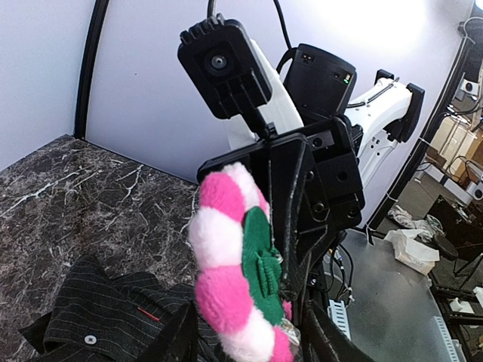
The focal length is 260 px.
The side of the gripper that the garment located at <103, 320> is on is the left.
The remaining forward travel before the fingers are even with the garment located at <103, 320> is 7.0cm.
In the wrist camera image, the vertical offset of the garment located at <103, 320> from the gripper's pointing line is 12.6cm down.
